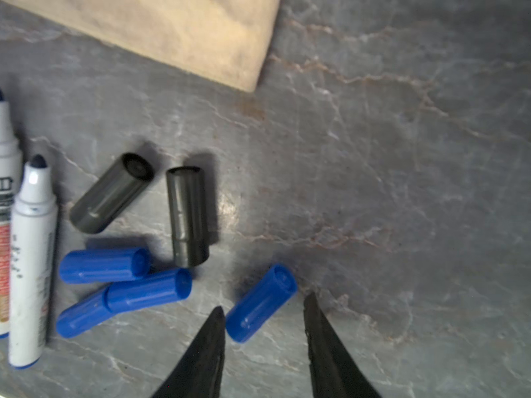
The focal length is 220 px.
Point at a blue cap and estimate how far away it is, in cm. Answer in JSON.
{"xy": [276, 288], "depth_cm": 8.8}
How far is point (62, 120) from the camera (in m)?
0.086
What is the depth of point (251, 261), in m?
0.096
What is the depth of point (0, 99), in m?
0.080
